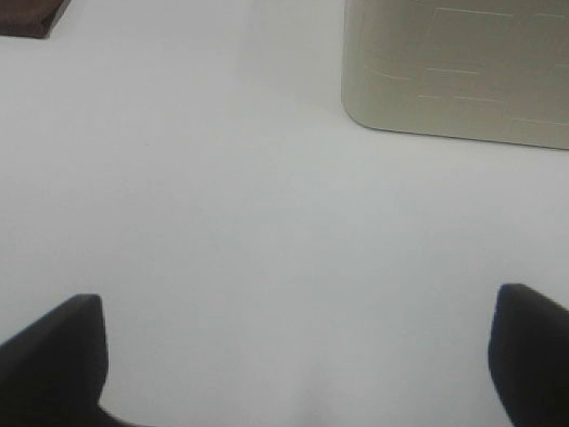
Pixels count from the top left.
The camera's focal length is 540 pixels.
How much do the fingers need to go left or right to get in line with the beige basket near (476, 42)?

right 117 mm

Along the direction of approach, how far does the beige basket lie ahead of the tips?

242 mm

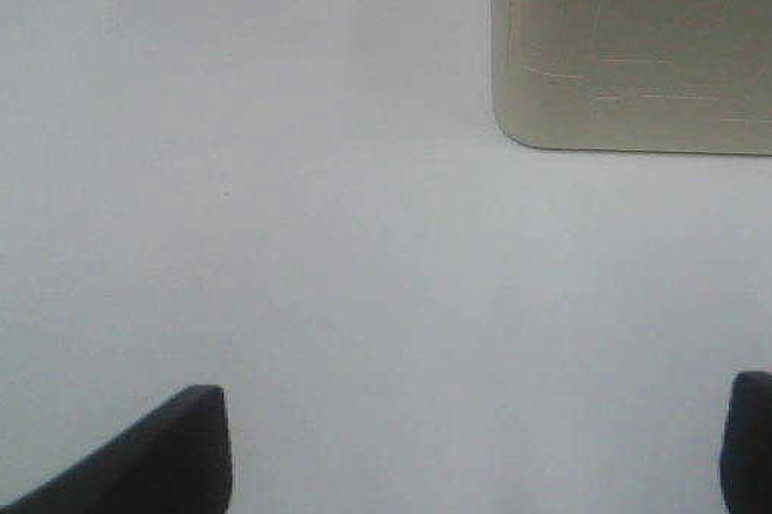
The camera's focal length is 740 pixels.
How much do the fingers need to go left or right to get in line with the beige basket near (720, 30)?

right 118 mm

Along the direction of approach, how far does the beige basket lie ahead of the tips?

249 mm

